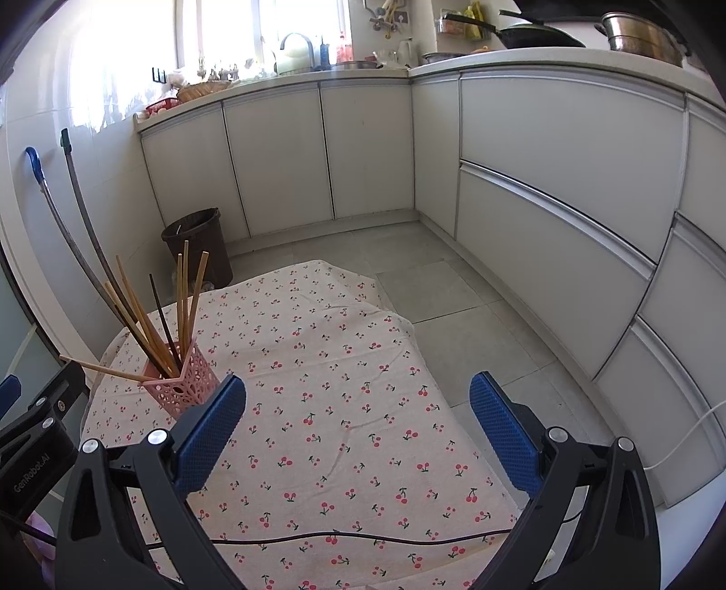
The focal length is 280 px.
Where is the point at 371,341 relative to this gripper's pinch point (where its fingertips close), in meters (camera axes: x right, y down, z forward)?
(0.020, 0.028, 0.300)

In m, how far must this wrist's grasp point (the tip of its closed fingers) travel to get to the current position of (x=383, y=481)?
0.208

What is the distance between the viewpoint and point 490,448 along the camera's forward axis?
492 mm

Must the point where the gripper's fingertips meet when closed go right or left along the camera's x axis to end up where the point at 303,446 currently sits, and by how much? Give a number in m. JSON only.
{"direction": "left", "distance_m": 0.066}

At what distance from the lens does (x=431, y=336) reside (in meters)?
0.775

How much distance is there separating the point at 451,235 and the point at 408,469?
968 mm

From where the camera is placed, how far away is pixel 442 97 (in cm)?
78.9

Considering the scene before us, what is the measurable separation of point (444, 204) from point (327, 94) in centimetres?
67.5

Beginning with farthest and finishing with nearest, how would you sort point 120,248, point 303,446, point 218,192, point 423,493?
point 218,192 → point 120,248 → point 303,446 → point 423,493

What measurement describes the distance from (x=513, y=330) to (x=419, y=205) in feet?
2.545

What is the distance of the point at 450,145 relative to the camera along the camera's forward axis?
2.830 feet

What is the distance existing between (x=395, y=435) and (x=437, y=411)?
0.200ft

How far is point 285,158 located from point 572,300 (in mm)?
1143

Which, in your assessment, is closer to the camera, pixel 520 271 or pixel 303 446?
pixel 303 446

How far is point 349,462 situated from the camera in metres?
0.279

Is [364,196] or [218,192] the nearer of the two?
[218,192]

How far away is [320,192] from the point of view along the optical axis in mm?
1185

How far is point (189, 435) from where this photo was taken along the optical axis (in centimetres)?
6.7

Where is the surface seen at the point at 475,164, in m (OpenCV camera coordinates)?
(0.378, -0.436, 0.765)

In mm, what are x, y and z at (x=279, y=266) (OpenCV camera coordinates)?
(-335, -143, 1161)

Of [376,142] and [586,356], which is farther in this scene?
[376,142]

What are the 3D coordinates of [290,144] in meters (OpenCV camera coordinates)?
(-0.282, -0.651, 1.015)

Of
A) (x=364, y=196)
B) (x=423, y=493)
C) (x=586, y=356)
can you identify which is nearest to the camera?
(x=423, y=493)

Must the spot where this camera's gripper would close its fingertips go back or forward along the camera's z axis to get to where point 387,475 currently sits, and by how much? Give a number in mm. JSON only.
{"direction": "forward", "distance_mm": 133}

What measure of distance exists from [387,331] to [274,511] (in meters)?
0.313

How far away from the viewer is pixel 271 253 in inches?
49.70

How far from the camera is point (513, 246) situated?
712 millimetres
